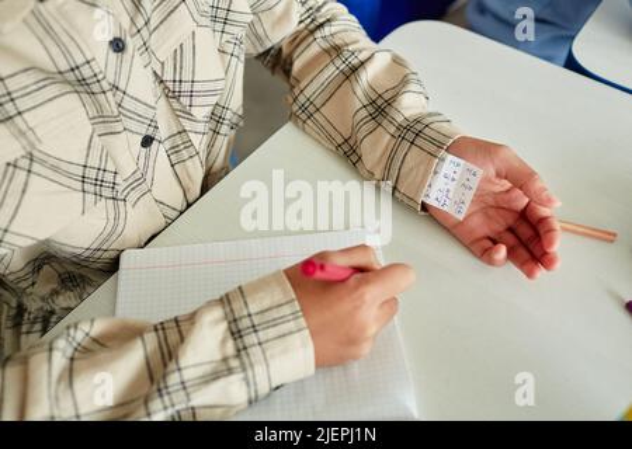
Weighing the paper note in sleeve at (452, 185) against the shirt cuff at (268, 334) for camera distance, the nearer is the shirt cuff.
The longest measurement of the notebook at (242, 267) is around 250 millimetres.
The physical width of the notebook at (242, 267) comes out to 156 millimetres.
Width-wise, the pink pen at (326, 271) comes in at 11 millimetres.
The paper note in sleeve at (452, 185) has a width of 37 millimetres.
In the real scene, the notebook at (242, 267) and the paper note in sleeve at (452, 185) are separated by 186 millimetres, point to point.
